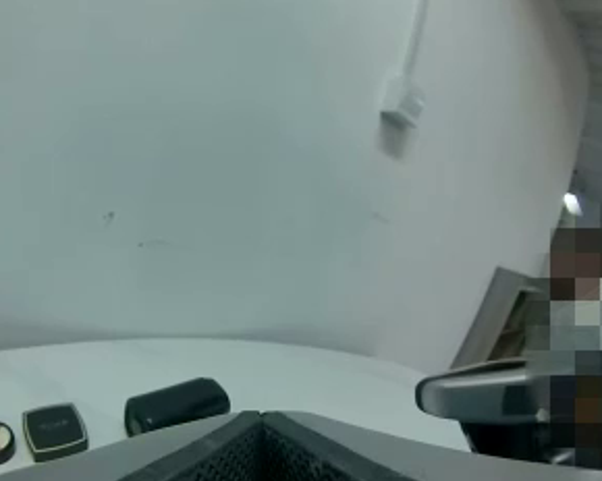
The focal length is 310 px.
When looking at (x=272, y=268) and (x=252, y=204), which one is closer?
(x=252, y=204)

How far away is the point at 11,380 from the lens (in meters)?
0.28

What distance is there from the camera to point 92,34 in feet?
1.08

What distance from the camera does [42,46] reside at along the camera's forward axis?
295 millimetres

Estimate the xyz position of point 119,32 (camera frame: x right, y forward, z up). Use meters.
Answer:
(-0.242, 0.350, 0.300)

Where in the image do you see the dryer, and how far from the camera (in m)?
(177, 405), 0.302 m

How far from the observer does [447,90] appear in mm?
801

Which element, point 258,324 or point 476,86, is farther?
point 476,86

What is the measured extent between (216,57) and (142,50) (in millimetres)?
116

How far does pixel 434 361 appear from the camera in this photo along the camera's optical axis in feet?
4.26

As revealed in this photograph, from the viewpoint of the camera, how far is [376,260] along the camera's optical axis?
2.673 ft

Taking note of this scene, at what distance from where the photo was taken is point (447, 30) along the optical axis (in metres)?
0.74

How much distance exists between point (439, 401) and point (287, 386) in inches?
15.40

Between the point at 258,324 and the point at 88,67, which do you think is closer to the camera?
the point at 88,67

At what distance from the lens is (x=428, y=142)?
80.7 centimetres

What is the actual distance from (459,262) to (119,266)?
110.3 cm

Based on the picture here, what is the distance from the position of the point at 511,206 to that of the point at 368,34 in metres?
1.08

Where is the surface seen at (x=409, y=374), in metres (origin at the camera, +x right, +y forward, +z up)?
(0.272, 0.721, -0.321)
